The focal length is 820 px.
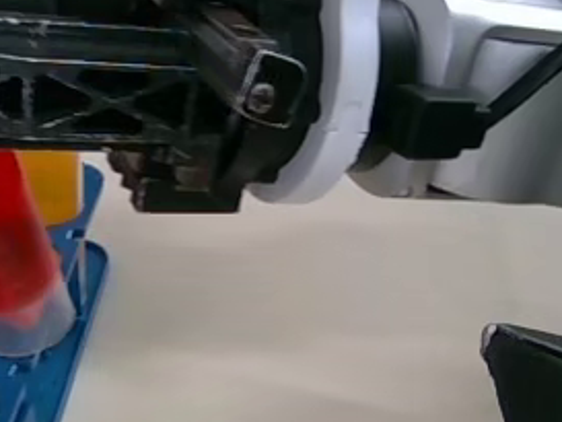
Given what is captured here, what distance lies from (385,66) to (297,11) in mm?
30

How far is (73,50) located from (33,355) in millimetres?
103

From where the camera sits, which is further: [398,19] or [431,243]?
[431,243]

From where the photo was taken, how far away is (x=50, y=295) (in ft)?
0.737

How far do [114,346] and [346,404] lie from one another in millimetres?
88

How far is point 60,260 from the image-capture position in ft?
0.865

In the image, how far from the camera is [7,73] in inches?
6.19

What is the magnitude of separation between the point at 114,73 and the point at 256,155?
0.126ft

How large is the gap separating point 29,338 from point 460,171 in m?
0.127

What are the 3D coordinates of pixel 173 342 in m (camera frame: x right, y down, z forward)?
(-0.040, 0.050, 0.304)

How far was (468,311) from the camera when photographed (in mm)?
342

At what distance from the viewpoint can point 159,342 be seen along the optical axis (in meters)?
0.303

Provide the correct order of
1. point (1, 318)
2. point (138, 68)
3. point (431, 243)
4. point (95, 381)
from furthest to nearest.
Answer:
point (431, 243)
point (95, 381)
point (1, 318)
point (138, 68)

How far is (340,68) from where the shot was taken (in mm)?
190

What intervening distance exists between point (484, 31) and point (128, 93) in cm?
9.6

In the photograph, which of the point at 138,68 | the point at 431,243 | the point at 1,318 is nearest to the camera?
the point at 138,68

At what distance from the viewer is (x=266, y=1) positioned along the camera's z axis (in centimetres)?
18.8

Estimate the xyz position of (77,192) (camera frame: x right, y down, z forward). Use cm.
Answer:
(-7.0, -0.7, 27.8)

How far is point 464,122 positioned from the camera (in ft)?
0.692

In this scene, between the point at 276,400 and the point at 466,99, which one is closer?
the point at 466,99

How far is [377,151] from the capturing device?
8.55 inches

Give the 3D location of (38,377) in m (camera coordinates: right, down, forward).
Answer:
(-0.075, 0.051, 0.241)
